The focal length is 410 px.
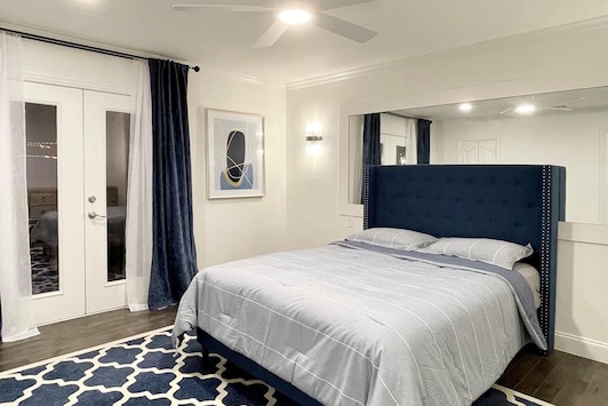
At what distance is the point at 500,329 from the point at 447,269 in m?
0.57

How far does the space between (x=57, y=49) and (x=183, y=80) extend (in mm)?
1179

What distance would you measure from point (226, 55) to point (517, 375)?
12.1 ft

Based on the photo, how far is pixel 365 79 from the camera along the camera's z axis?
4568 mm

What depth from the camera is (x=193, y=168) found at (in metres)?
4.60

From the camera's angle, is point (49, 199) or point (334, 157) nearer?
point (49, 199)

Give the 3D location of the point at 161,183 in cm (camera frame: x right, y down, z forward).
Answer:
(-145, -20, 414)

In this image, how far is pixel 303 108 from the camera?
5250 mm

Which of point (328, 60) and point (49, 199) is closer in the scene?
point (49, 199)

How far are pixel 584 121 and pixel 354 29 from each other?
205 centimetres

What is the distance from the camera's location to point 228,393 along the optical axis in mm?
2621

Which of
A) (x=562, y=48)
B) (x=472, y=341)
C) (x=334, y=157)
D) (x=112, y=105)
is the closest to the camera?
(x=472, y=341)

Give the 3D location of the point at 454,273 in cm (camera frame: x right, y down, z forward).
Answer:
(102, 48, 286)

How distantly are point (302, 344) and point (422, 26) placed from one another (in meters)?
2.57

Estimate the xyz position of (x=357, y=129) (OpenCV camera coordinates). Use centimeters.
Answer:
(60, -84, 473)

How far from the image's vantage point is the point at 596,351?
128 inches

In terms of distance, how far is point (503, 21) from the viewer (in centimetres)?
314

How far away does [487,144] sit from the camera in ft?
12.4

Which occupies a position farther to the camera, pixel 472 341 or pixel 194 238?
pixel 194 238

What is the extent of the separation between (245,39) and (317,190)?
2.16m

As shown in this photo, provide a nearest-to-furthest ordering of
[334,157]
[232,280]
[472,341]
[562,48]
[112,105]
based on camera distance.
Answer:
[472,341] → [232,280] → [562,48] → [112,105] → [334,157]

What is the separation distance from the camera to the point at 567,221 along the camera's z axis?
3338mm

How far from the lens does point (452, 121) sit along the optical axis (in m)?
3.95
